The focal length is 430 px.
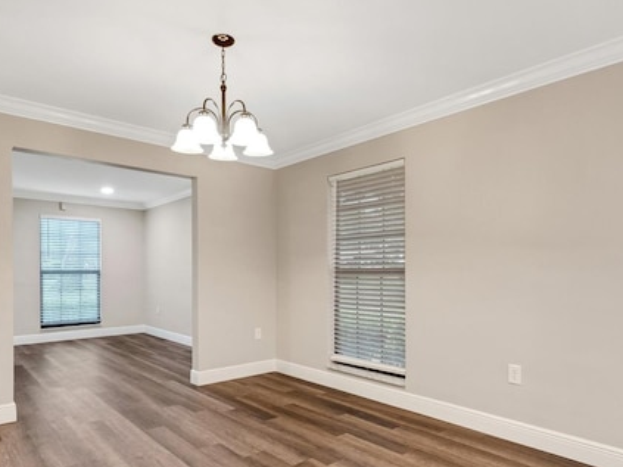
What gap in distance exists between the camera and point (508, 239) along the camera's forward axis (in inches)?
118

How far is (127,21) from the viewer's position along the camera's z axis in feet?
7.56

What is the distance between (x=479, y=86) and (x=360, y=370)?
2664mm

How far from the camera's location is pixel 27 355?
5.98 metres

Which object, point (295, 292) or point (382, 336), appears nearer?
point (382, 336)

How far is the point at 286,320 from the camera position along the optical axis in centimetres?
485

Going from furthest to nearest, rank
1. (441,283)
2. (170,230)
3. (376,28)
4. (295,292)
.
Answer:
(170,230) → (295,292) → (441,283) → (376,28)

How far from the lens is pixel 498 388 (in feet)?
9.83

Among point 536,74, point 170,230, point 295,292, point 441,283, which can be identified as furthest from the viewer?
point 170,230

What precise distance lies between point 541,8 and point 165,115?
285 centimetres

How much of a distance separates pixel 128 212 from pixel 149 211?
396 mm

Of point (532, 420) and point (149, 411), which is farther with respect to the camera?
point (149, 411)

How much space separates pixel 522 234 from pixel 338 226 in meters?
1.89

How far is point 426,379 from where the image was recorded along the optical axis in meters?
3.44

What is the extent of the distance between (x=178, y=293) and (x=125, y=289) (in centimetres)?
164

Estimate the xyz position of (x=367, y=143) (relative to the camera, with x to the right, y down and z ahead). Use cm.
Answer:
(53, -85, 408)

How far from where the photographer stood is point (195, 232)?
14.7 feet

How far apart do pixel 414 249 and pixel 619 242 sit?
1428 millimetres

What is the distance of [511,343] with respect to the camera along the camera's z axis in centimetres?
294

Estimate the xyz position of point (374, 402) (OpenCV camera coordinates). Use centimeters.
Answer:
(57, 152, 378)

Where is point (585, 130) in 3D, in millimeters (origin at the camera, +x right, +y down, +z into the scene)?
(1700, -636, 2687)

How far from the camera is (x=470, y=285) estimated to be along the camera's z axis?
3.20m

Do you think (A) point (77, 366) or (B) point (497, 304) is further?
(A) point (77, 366)
